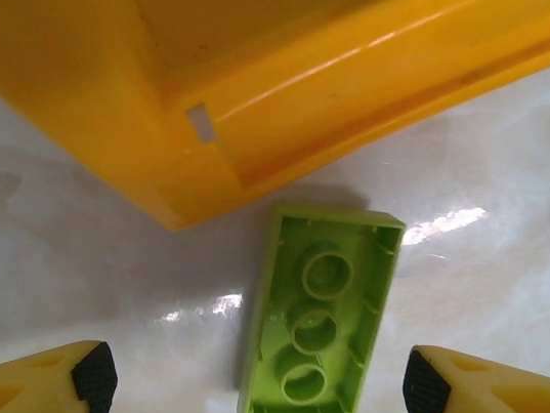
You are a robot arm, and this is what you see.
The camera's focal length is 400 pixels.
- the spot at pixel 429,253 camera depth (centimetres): 12
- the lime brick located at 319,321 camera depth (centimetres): 11
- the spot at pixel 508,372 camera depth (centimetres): 8
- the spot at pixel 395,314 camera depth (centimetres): 12
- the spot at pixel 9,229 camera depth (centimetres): 9
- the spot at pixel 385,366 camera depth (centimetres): 13
